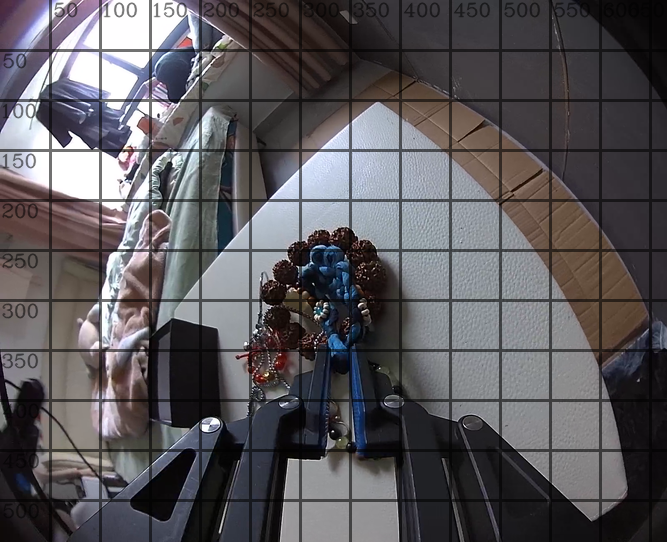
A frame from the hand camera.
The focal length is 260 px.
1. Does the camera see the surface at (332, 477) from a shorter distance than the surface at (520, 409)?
No
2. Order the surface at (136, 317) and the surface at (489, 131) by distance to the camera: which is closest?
surface at (136, 317)
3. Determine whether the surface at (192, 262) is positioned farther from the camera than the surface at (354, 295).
Yes
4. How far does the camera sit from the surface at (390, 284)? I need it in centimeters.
15.4
